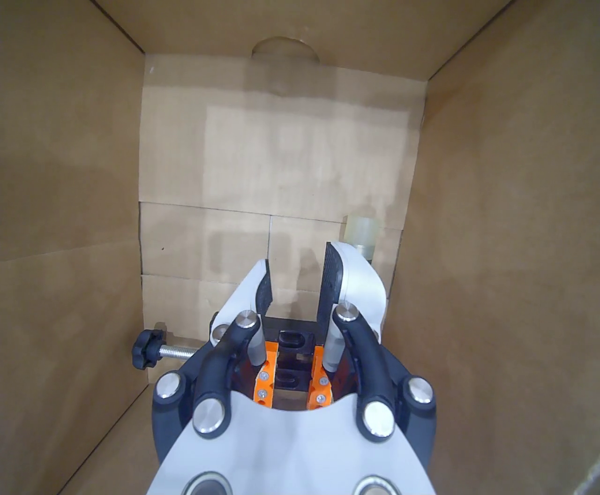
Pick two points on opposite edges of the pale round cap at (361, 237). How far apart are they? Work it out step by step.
Real size ≈ 2.8 cm
Opposite edges: (344, 233), (376, 241)
Apparent size = √((376 − 344)² + (241 − 233)²) = 33 px
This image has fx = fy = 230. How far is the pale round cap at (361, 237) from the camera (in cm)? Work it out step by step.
Depth = focal length × real size / apparent size = 230 × 2.8 / 33 = 19.5 cm
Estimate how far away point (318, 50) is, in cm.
15.1
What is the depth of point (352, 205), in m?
0.19
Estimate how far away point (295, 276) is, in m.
0.20
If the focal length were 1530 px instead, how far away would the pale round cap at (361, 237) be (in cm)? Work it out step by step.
Depth = focal length × real size / apparent size = 1530 × 2.8 / 33 = 129.8 cm
